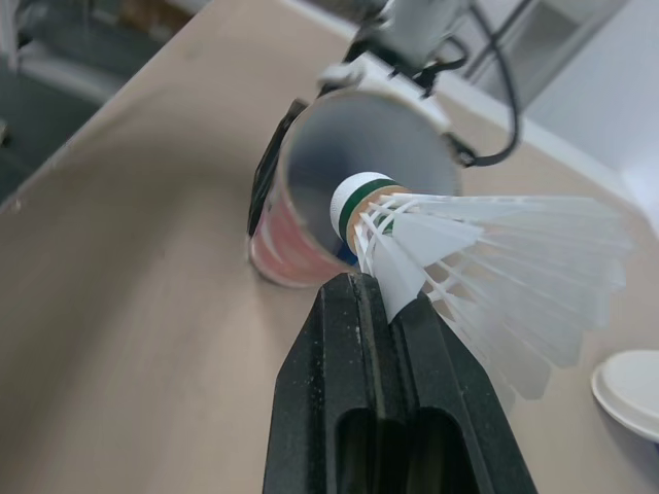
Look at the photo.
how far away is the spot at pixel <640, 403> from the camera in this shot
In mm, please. 332 millimetres.
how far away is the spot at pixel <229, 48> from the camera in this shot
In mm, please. 404 millimetres.
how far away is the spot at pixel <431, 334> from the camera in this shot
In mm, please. 66 millimetres.
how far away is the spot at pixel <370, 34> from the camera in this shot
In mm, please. 258 millimetres.
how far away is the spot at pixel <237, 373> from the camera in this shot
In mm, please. 223 millimetres.
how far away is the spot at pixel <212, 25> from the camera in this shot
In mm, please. 414 millimetres.
